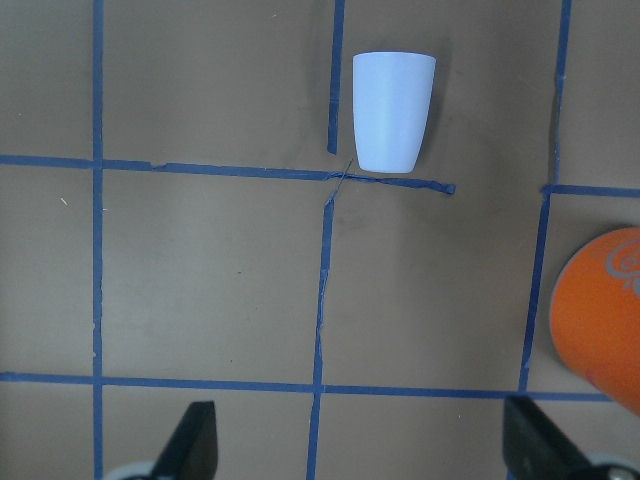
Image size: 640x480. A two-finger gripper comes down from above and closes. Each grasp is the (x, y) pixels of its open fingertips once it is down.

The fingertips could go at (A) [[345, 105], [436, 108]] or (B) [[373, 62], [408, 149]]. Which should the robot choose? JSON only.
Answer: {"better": "A", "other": "too_narrow"}

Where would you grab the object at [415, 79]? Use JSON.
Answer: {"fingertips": [[343, 113], [435, 118]]}

